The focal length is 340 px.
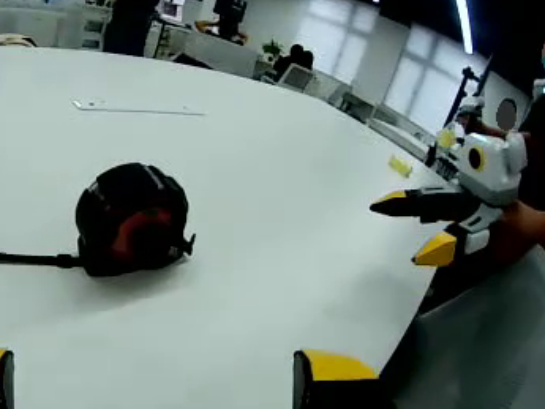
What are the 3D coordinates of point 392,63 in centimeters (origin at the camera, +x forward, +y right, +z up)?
(528.9, 227.9, 238.1)

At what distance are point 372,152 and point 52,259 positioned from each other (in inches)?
47.83

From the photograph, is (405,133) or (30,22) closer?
(30,22)

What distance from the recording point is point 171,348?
0.213 meters

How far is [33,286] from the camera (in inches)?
7.51

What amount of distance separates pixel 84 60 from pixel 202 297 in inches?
34.64

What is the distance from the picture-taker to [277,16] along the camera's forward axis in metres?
6.325

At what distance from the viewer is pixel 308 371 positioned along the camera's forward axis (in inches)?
3.79

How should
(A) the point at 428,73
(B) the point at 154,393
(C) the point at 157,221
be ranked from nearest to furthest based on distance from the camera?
1. (B) the point at 154,393
2. (C) the point at 157,221
3. (A) the point at 428,73

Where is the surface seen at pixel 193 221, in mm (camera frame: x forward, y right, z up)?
(357, -86, -19)

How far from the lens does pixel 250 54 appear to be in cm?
207.6

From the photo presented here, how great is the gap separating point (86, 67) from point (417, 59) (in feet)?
18.964

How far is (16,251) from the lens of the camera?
0.205 m

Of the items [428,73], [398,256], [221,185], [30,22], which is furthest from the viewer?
[428,73]

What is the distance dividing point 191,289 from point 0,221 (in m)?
0.182

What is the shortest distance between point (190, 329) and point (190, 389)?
52 mm

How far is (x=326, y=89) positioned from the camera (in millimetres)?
5450

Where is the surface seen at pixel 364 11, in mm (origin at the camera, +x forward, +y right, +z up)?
(5427, 1997, 3518)

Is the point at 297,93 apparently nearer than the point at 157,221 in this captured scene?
No

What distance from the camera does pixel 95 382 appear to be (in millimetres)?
162

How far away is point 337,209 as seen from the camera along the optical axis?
57.8cm

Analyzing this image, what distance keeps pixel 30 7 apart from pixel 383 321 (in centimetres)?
146.5

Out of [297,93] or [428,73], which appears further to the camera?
[428,73]
